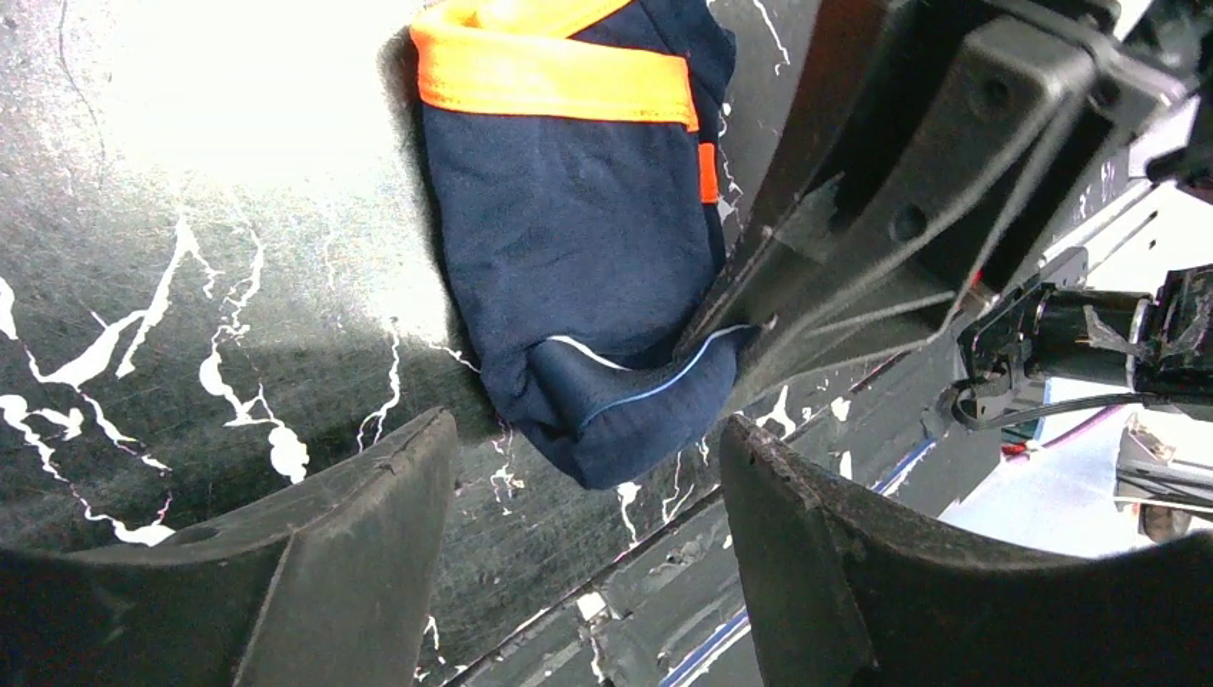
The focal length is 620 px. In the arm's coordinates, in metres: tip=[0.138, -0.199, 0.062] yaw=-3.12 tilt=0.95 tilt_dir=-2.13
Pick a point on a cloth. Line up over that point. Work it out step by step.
Cloth: at (574, 86)
Where the gripper would land: (501, 395)
Offset right in the picture ~ 0.017 m
Offset up in the picture ~ 0.087 m
Picture right, in the arm's axes = (cos(yaw), sin(yaw)) = (cos(-3.12), sin(-3.12)) = (-1.000, -0.022)
Picture up, in the arm's axes = (-sin(yaw), cos(yaw)) = (0.022, -1.000)
Move = offset right * picture right + offset up * picture up = 0.017 * (-1.000, -0.022) + 0.087 * (0.022, -1.000) = (-0.015, -0.087) m
New position = tip + move = (0.138, -0.199) + (-0.015, -0.087) = (0.123, -0.286) m
Distance to move = sqrt((-0.015)**2 + (-0.087)**2) = 0.088 m
Lined up to begin with (within 0.02 m)? 0.088 >= 0.02, so no
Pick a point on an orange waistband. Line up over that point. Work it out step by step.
Orange waistband: at (491, 70)
Where the gripper would land: (501, 395)
Offset right in the picture ~ -0.007 m
Offset up in the picture ~ 0.087 m
Picture right, in the arm's axes = (cos(yaw), sin(yaw)) = (cos(-3.12), sin(-3.12)) = (-1.000, -0.022)
Picture up, in the arm's axes = (-sin(yaw), cos(yaw)) = (0.022, -1.000)
Move = offset right * picture right + offset up * picture up = -0.007 * (-1.000, -0.022) + 0.087 * (0.022, -1.000) = (0.009, -0.087) m
New position = tip + move = (0.138, -0.199) + (0.009, -0.087) = (0.147, -0.286) m
Distance to move = sqrt(0.009**2 + (-0.087)**2) = 0.087 m
Lined up to begin with (within 0.02 m)? 0.087 >= 0.02, so no
